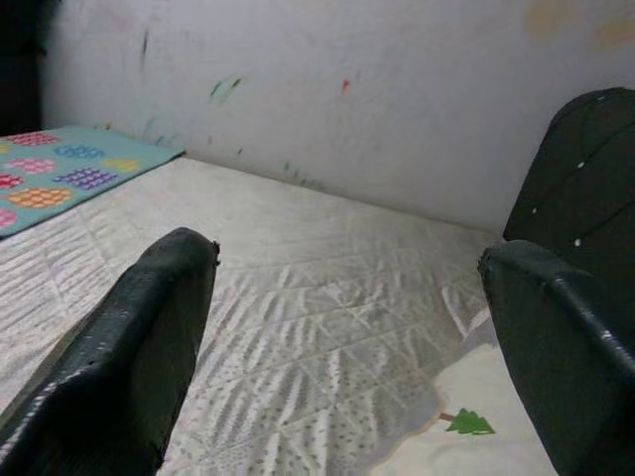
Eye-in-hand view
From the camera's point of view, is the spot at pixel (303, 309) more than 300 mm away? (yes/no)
Yes.
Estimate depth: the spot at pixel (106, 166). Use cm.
The camera is 115.9 cm from the spot at pixel (106, 166).
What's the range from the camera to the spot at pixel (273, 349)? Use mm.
About 639 mm from the camera.
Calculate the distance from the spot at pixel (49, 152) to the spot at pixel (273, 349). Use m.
Roughly 0.973 m.
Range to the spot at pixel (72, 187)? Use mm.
Its depth is about 990 mm.
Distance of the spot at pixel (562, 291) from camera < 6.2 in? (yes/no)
Yes.
